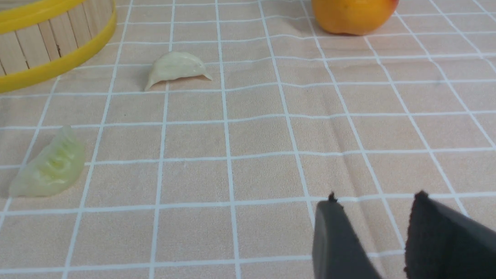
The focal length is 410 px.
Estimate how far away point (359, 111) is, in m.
0.330
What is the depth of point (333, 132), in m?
0.312
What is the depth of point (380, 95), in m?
0.344
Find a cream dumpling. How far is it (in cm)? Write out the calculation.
Position in the image: (177, 68)
Opposite edges: (149, 73), (204, 63)
Span in pixels = sqrt((204 - 149)^2 + (73 - 63)^2) = 56 px
Real span ≈ 4.7 cm
Distance from the camera = focal length * real span / span in pixels = 410 * 4.7 / 56 = 34.4 cm
